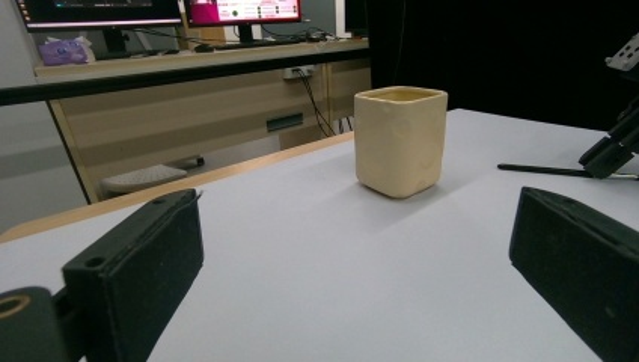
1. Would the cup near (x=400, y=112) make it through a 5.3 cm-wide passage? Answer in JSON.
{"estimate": false}
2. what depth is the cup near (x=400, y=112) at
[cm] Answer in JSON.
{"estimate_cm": 32.0}
